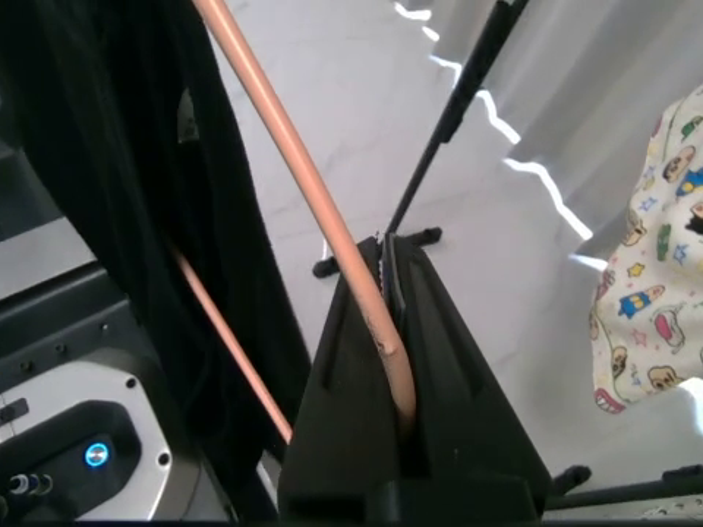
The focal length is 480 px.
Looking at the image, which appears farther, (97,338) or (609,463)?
(609,463)

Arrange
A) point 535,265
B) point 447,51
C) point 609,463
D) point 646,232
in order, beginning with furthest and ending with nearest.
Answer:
point 447,51 > point 535,265 > point 609,463 > point 646,232

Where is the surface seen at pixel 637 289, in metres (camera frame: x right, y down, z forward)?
(0.368, 0.033, 0.612)

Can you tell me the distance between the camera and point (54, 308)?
1.197 ft

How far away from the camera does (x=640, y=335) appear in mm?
574

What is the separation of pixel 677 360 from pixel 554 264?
98.8cm

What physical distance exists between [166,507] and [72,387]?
113mm

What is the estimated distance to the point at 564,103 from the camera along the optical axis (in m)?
1.468

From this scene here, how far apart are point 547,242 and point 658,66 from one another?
0.547 meters

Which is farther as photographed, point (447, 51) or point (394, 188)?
point (447, 51)

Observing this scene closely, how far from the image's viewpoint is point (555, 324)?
1.358 metres

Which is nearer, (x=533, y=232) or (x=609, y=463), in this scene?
(x=609, y=463)

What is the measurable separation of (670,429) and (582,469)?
319mm

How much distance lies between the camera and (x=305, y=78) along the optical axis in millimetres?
1636

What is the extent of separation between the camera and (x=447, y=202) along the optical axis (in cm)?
150.2

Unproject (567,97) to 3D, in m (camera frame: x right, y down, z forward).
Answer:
(0.659, -0.510, 1.453)

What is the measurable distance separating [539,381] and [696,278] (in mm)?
813

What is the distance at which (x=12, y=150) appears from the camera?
406 mm

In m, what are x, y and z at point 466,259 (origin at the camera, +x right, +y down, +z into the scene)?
(0.337, -0.013, 1.412)

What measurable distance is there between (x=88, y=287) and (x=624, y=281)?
636mm

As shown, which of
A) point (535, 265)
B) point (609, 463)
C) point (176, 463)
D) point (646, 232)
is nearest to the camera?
point (176, 463)

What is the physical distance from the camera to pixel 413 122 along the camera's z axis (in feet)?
5.349

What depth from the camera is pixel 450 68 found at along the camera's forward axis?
1.800 meters
